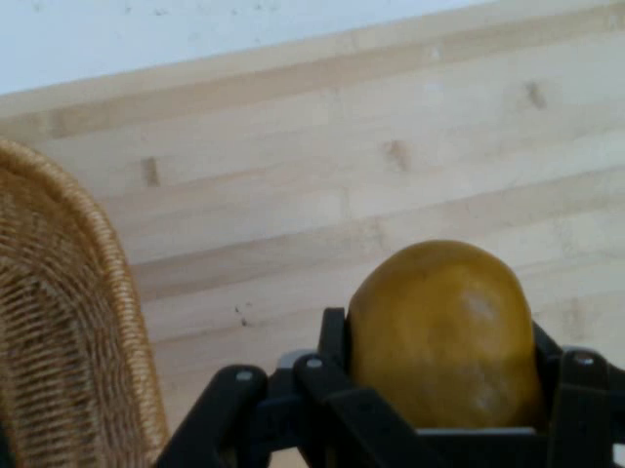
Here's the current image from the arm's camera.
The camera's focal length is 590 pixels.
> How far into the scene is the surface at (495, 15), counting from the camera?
413 mm
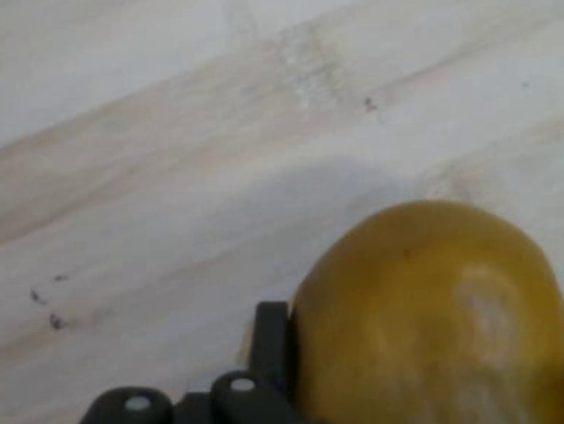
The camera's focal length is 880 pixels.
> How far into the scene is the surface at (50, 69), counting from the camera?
232 mm
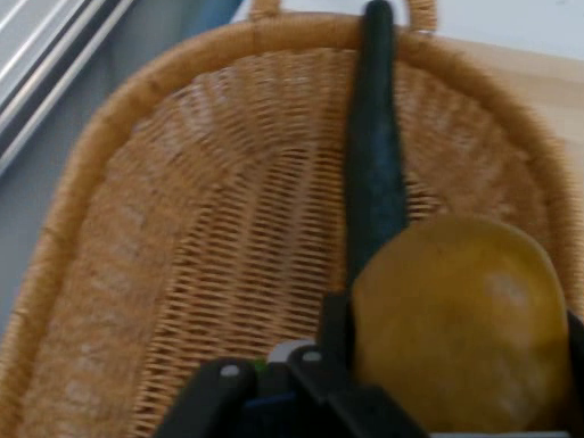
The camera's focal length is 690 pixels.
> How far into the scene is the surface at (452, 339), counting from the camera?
144 mm
